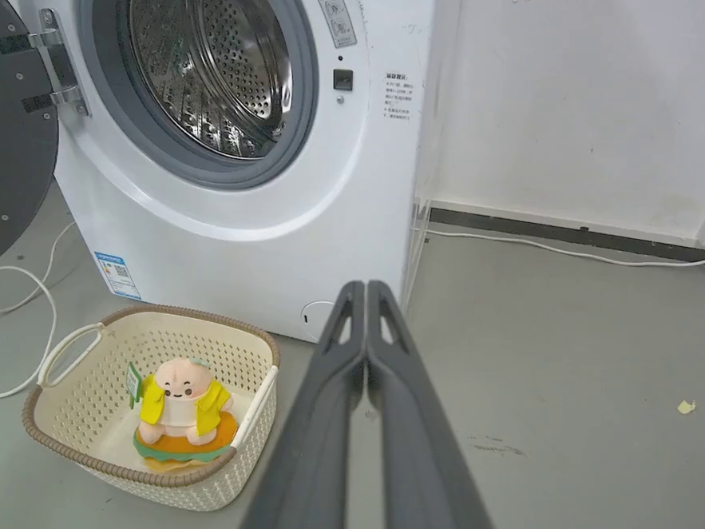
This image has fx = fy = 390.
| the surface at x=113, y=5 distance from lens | 50.9cm. |
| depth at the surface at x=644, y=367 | 71.1cm. |
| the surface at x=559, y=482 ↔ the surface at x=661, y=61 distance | 80.7cm. |
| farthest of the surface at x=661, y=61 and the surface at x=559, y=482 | The surface at x=661, y=61. |
